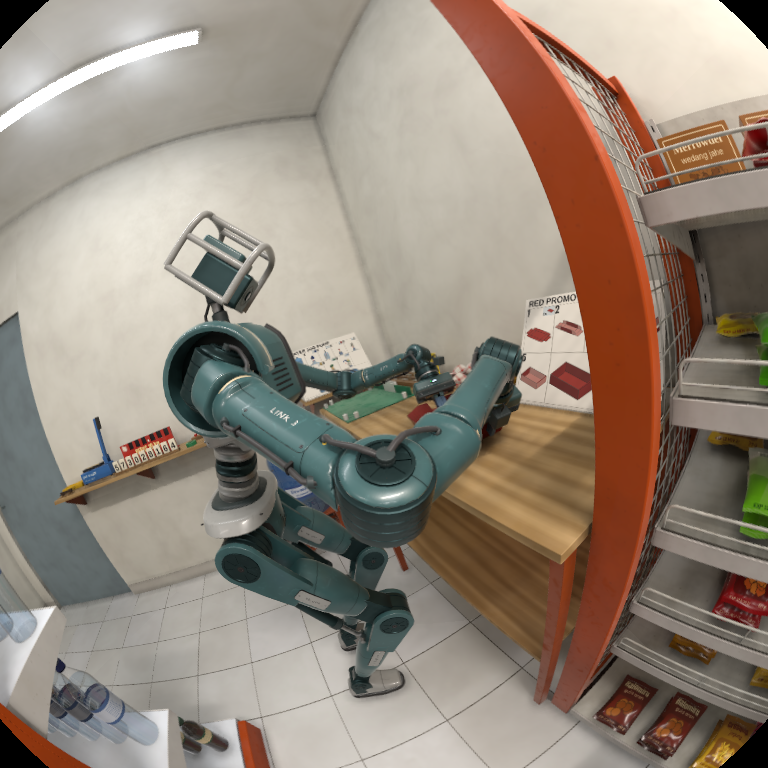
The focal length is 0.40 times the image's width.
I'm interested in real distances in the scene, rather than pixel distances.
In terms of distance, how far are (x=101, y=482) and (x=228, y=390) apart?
5.217 ft

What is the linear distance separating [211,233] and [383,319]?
118.7 cm

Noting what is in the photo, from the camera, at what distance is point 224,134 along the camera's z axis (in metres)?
1.37

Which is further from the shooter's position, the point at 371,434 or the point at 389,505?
the point at 371,434

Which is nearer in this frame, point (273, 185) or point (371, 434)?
point (371, 434)

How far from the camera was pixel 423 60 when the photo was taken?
0.70 metres

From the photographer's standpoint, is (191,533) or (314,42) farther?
(191,533)

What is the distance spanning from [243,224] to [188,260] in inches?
15.26

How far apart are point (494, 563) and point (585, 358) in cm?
64.4

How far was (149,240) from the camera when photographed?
4.225 ft

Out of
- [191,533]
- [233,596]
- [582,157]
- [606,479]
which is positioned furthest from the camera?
[191,533]

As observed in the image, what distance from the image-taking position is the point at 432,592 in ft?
3.66

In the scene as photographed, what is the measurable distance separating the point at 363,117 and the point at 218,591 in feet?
9.09

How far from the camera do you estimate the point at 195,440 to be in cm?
133.4

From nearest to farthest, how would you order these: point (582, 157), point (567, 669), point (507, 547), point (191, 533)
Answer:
point (582, 157)
point (567, 669)
point (507, 547)
point (191, 533)

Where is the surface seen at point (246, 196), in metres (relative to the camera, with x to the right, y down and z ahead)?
(-0.840, -1.145, 1.504)

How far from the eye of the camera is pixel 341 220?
176.3 centimetres

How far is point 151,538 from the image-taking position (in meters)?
1.37

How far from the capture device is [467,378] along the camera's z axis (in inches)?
14.90

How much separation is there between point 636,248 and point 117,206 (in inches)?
90.92

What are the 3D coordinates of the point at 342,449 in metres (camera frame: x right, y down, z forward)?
(-0.037, 0.059, 0.271)

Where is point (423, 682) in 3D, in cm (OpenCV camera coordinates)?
(13.5, 101.9, 68.9)

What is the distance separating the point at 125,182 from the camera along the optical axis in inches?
44.95
